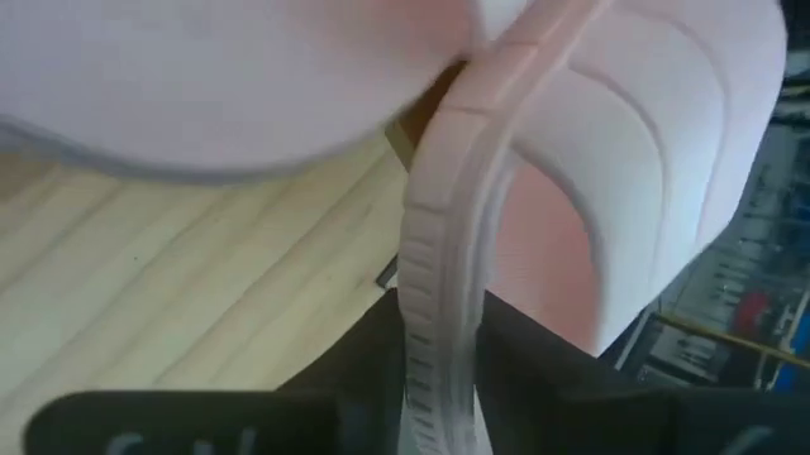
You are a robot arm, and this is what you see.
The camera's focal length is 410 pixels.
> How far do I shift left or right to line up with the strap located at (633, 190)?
Right: 4.8 cm.
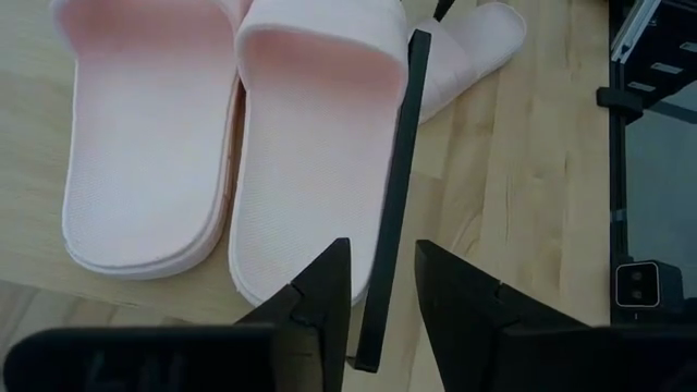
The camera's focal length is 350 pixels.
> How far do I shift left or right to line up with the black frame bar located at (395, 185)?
Right: 1.3 cm.
